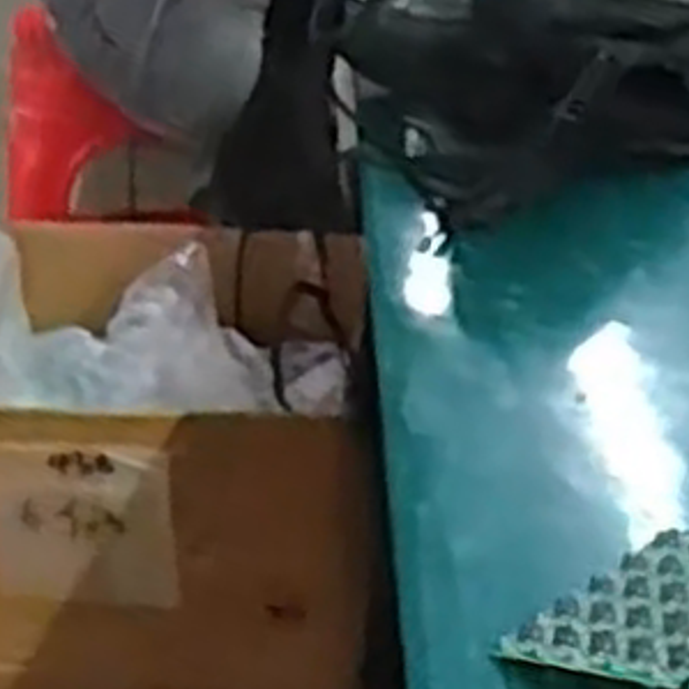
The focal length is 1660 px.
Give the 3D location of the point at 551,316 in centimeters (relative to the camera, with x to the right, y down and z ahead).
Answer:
(12.6, -1.7, 100.5)

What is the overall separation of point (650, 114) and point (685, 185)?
0.059 meters

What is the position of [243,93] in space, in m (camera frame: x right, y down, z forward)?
(-0.114, -0.286, 1.952)

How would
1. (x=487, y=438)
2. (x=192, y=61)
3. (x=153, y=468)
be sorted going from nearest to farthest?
(x=487, y=438), (x=153, y=468), (x=192, y=61)

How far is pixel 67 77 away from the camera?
223.2 cm

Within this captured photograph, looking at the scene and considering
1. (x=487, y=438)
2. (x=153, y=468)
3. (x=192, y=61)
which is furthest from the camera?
(x=192, y=61)

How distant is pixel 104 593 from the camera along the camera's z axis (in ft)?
4.746

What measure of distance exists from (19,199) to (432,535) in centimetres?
158.4

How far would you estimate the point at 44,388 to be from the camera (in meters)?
1.585

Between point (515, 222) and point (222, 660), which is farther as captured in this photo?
point (222, 660)

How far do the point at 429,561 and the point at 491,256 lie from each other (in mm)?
357

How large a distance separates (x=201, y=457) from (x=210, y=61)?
67.4 centimetres

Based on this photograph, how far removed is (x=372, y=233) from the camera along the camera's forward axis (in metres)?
1.087

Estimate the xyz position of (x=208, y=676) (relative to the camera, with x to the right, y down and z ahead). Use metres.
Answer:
(-0.120, 0.293, 1.468)

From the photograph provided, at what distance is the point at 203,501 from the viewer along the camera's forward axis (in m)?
1.424

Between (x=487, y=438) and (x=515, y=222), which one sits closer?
(x=487, y=438)

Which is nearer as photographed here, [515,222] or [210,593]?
[515,222]

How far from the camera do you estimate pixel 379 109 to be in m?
1.323

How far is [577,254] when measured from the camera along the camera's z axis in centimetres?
110.1

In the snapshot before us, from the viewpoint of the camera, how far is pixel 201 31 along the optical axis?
6.361ft

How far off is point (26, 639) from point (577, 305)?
0.690 m

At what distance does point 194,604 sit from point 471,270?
0.514 meters

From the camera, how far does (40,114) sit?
2.257 metres
